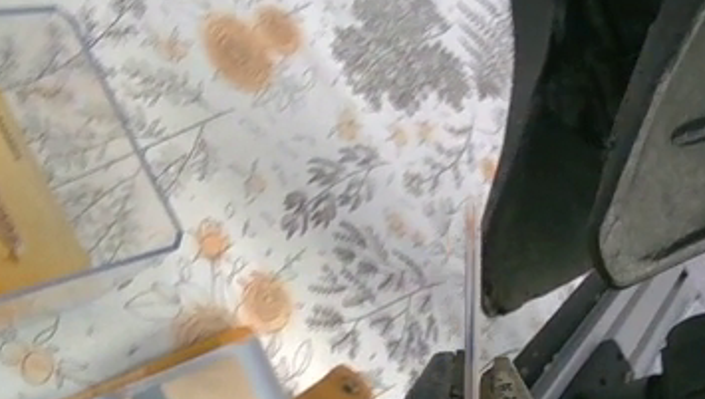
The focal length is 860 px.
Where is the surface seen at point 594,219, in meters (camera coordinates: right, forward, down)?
(0.046, 0.158, 0.004)

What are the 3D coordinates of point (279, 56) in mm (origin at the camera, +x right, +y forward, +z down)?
(-39, 499, -80)

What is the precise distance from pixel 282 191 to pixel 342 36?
0.139 meters

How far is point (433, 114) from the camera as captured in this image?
0.586m

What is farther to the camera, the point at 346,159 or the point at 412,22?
the point at 412,22

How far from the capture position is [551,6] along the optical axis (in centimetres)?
21.7

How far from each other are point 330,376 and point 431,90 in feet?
0.912

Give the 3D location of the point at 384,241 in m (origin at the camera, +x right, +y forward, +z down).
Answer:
(0.020, 0.493, 0.024)

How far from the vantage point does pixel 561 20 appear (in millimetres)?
215

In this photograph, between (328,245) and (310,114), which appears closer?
(328,245)

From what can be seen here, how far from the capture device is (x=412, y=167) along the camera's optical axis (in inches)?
21.34

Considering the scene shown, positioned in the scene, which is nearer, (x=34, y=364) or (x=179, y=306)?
(x=34, y=364)

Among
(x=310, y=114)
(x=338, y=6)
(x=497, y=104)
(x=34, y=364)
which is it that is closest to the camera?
(x=34, y=364)

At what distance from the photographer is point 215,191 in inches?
16.61

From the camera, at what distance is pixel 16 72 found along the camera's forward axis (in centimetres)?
37.7

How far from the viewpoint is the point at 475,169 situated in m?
0.595

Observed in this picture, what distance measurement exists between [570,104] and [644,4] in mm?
34

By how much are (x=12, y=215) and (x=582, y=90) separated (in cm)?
21.9

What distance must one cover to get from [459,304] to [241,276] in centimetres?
16.1

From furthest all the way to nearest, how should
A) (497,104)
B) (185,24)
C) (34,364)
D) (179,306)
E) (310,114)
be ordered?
(497,104)
(310,114)
(185,24)
(179,306)
(34,364)

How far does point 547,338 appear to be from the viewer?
0.572 m

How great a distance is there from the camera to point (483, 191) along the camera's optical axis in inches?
23.29
